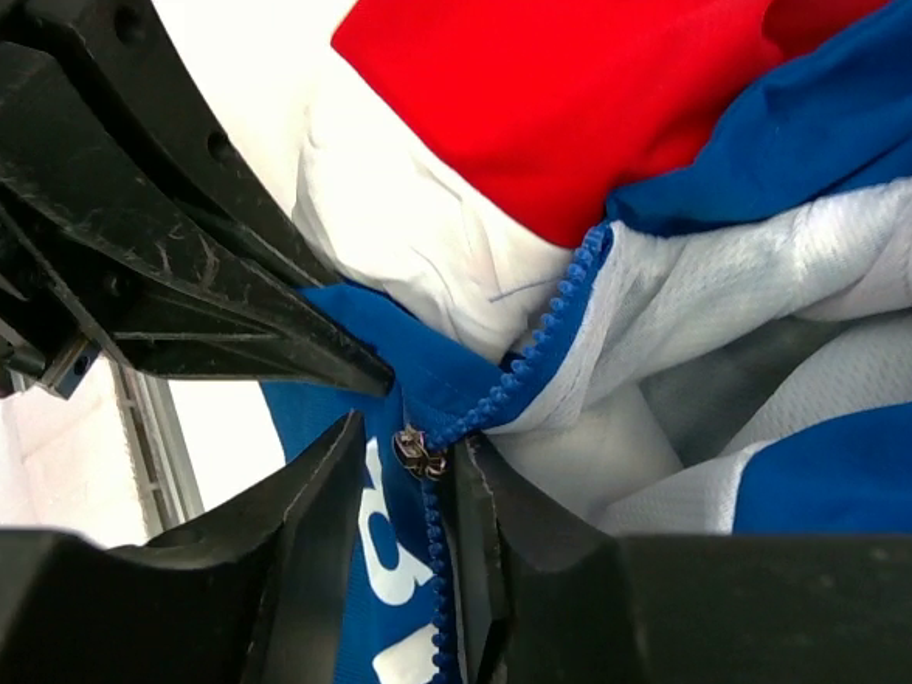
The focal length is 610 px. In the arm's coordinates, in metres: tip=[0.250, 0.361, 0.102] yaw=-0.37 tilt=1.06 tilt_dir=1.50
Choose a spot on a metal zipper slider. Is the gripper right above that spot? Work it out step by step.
Metal zipper slider: at (422, 452)
Going straight down, the gripper lands at: (407, 427)
Error right in the image ≈ 0.007 m
Error up in the image ≈ -0.006 m
Image right, in the arm's axes = (cos(yaw), sin(yaw)) = (cos(-0.37), sin(-0.37)) = (0.932, -0.362)
Image up, in the arm's axes = (-sin(yaw), cos(yaw)) = (0.362, 0.932)
Move = error right · image right + error up · image up = 0.007 · (0.932, -0.362) + (-0.006) · (0.362, 0.932) = (0.004, -0.008) m
New position = tip + move = (0.250, 0.361) + (0.004, -0.008) = (0.254, 0.353) m
Distance to move = √(0.004² + (-0.008)²) = 0.009 m
Lined up (within 0.02 m)? 0.009 < 0.02, so yes
